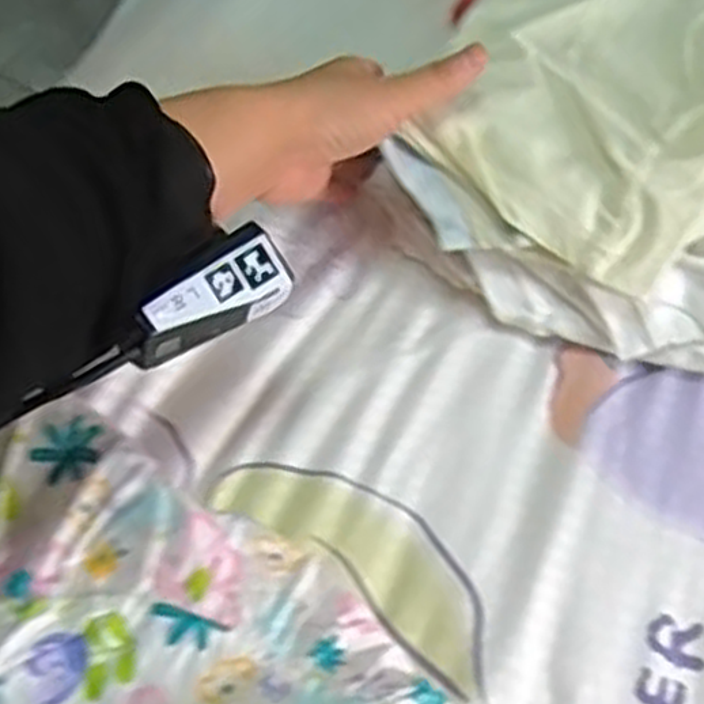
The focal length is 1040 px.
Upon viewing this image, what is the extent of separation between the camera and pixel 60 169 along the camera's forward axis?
1.126ft

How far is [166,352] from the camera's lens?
40.5 cm

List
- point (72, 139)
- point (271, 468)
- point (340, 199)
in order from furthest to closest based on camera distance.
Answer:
1. point (340, 199)
2. point (271, 468)
3. point (72, 139)

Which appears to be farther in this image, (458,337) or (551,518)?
(458,337)

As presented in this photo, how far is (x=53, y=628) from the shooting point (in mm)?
423

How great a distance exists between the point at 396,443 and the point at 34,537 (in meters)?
0.174

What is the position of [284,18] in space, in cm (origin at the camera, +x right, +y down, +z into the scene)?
(-4.2, -21.0, 64.9)

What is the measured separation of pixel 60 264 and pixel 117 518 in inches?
6.02

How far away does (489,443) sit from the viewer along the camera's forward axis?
1.700 ft

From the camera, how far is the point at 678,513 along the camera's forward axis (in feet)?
1.631

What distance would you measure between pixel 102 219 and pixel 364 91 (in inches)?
6.48

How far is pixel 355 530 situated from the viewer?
49.5 centimetres

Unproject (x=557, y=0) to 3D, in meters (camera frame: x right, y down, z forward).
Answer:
(0.113, -0.193, 0.561)

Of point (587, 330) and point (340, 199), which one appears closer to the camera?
point (587, 330)

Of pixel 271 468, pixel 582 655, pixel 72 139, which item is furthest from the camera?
pixel 271 468

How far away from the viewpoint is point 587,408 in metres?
0.524

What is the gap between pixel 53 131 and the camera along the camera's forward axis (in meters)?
0.350

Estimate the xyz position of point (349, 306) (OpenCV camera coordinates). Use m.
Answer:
(-0.001, -0.025, 0.562)

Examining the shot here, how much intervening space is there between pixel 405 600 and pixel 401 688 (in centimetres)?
5.6

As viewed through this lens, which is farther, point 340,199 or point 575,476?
point 340,199

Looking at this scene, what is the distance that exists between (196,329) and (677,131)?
26.1cm

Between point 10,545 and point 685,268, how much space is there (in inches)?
13.37

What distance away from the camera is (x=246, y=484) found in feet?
1.674
